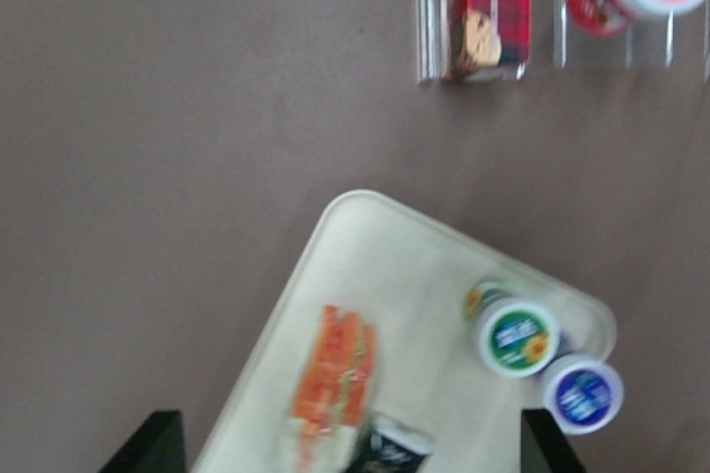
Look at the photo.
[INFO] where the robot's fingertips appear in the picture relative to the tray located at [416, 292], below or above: Below.
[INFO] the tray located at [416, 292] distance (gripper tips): 12.6 inches.
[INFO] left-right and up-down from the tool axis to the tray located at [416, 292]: 1.0 inches right, 1.9 inches down.
